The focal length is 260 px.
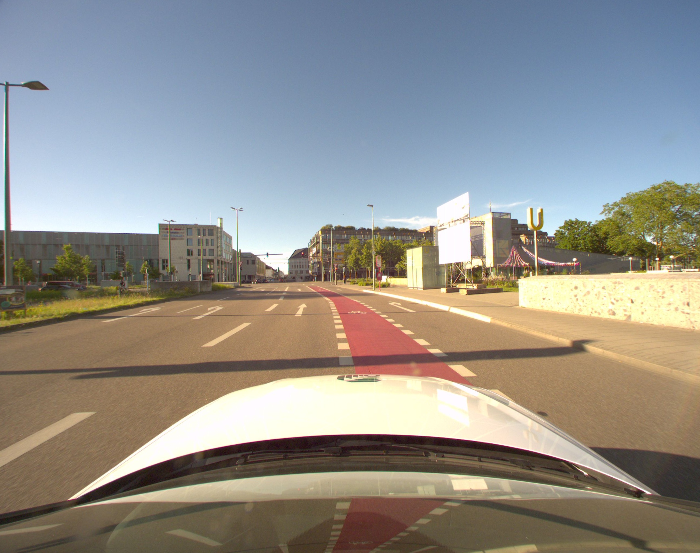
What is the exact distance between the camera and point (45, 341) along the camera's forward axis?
6.19 meters

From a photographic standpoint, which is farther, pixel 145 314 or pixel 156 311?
pixel 156 311

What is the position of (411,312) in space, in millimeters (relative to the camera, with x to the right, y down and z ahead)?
(2380, 1550, 10912)

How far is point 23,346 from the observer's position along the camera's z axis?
5718mm

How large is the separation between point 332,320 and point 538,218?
34.8ft

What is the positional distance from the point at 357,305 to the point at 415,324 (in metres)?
5.57

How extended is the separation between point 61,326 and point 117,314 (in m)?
2.38

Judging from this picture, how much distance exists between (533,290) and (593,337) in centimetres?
580

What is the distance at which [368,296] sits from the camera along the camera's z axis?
64.3 ft

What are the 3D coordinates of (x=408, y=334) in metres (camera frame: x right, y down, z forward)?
(1.39, 1.54, 6.79)

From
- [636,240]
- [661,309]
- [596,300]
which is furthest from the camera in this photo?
[636,240]

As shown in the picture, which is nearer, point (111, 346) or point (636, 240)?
point (111, 346)

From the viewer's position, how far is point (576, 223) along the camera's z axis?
71.7 meters

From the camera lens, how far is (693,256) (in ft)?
205

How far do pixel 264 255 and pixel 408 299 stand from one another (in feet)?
116

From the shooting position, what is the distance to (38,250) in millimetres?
78662

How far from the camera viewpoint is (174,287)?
22.5m

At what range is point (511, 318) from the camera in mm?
8314

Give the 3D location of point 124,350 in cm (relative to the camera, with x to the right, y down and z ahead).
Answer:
(-485, 156, 552)

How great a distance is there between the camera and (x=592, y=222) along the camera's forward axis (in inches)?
2817

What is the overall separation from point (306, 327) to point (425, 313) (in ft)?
17.0

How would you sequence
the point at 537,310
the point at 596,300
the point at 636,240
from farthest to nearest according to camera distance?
1. the point at 636,240
2. the point at 537,310
3. the point at 596,300

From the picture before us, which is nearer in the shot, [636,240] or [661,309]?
[661,309]
